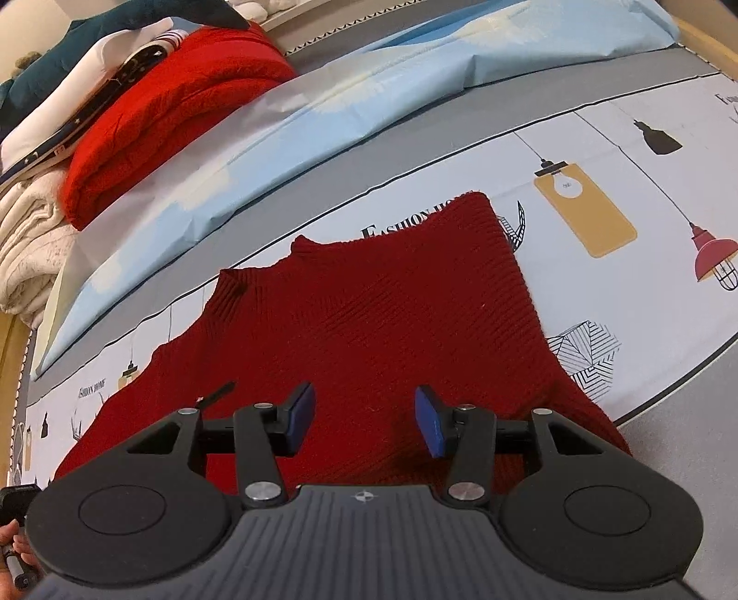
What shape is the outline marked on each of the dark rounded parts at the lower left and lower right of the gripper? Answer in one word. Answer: Oval
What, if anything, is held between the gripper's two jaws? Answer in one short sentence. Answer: The gripper's jaws are open and hold nothing between them.
Range to the surface at (276, 34)? Measure in centimeters. Answer: 74.9 centimeters
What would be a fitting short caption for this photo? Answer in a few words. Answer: Open gripper over a dark red sweater
